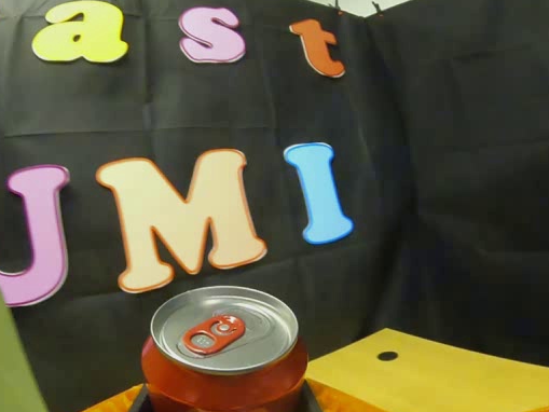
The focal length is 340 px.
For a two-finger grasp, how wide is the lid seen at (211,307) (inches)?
Around 1.9 inches
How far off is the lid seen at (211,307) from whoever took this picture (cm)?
Around 11.5 centimeters
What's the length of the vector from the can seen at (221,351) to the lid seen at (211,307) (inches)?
Around 0.8 inches
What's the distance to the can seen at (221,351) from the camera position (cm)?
Around 9.8 centimeters
